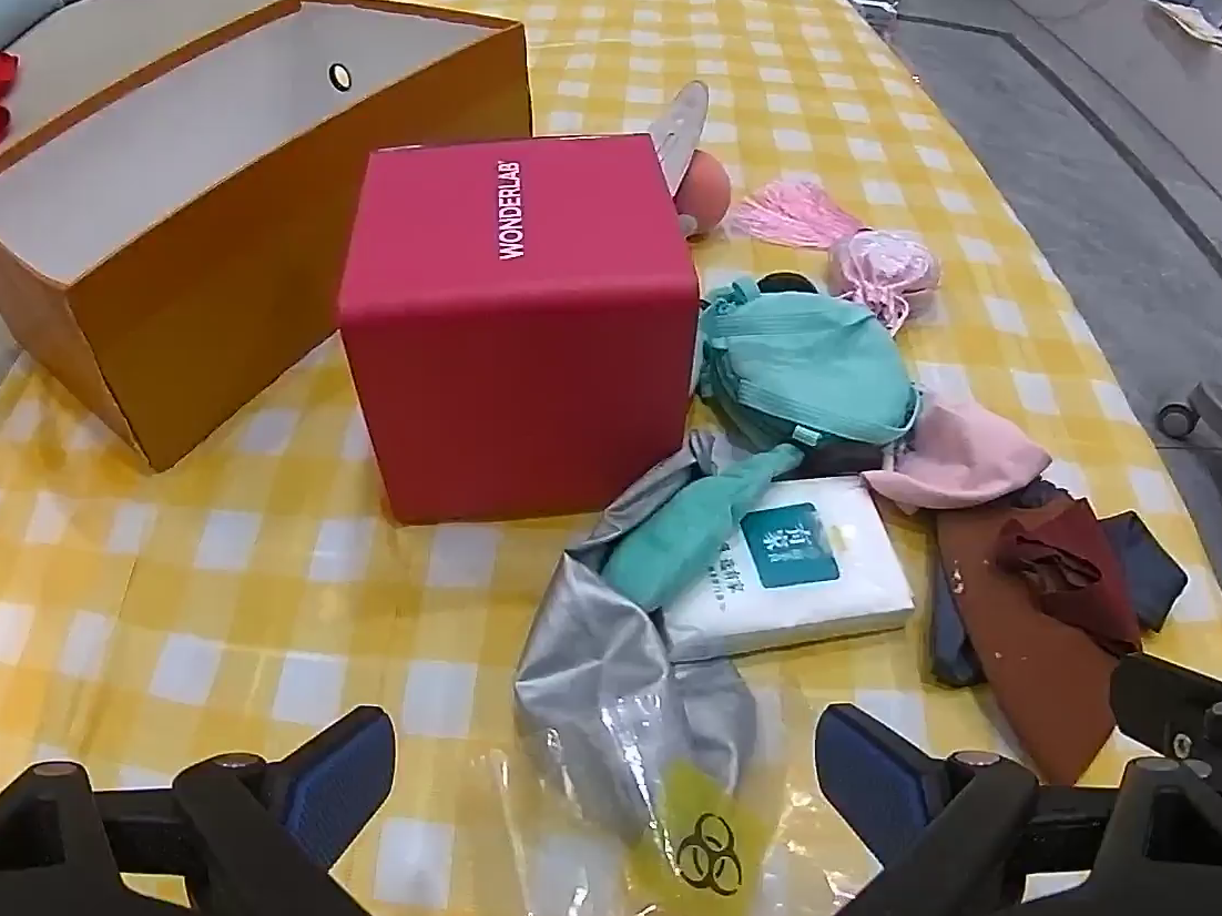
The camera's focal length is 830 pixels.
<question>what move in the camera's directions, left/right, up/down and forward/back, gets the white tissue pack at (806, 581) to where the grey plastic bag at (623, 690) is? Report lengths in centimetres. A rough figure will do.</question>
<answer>7cm left, then 3cm down, then 4cm back</answer>
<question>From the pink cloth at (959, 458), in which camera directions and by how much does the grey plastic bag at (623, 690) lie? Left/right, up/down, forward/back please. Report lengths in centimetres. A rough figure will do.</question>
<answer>15cm left, then 8cm down, then 7cm back</answer>
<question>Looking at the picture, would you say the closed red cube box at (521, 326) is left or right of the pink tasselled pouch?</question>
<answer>Left</answer>
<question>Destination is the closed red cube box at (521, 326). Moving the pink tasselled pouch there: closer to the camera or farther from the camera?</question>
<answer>Closer</answer>
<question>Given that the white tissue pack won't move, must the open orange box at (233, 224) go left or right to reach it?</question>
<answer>Right</answer>
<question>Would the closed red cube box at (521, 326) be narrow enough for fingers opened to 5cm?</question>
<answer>No</answer>
